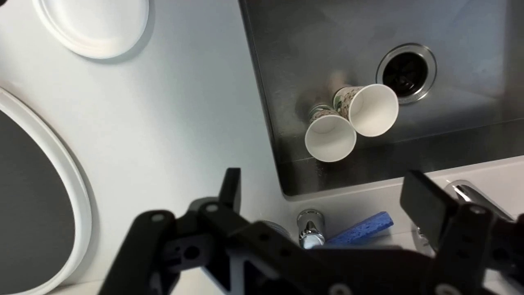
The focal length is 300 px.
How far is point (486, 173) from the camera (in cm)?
47.6
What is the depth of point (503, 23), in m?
0.557
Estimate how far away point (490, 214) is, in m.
0.115
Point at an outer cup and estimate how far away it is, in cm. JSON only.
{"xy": [366, 103], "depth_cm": 58.6}
